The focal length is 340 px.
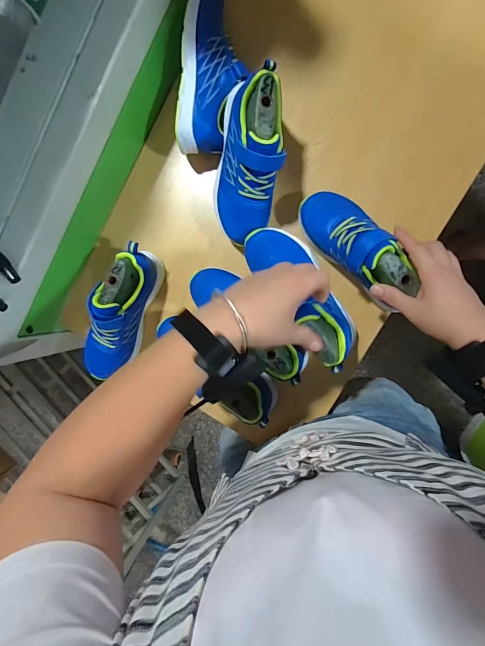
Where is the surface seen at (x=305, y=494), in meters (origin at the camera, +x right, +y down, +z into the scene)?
(0.042, 0.115, 0.227)

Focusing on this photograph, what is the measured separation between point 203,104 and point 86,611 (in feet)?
1.790

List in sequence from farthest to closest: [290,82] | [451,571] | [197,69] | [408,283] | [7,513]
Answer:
1. [290,82]
2. [197,69]
3. [408,283]
4. [7,513]
5. [451,571]

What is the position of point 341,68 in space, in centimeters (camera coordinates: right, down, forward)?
(14.6, -37.3, 49.7)

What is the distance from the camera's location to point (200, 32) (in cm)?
45.7

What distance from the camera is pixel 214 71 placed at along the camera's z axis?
462 mm

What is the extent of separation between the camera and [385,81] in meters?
0.477

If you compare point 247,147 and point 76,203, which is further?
point 76,203

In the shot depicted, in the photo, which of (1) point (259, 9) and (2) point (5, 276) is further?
(1) point (259, 9)

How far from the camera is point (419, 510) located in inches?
7.55

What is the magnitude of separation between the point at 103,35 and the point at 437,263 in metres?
0.498

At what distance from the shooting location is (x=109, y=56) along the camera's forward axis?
0.424m

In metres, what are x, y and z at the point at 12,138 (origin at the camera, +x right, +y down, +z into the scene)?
(-0.301, -0.241, 0.445)

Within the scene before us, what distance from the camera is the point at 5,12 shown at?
1.092 feet

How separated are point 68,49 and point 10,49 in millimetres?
102

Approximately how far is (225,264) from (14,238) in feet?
0.963

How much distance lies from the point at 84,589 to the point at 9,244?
0.428m

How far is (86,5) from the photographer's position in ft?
1.385

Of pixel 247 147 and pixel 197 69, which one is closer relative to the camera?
pixel 247 147

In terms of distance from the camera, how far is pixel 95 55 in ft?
1.396

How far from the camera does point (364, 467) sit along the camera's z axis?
24.8cm

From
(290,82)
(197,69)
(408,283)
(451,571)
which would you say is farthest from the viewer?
(290,82)

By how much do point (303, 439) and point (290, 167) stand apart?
1.297ft
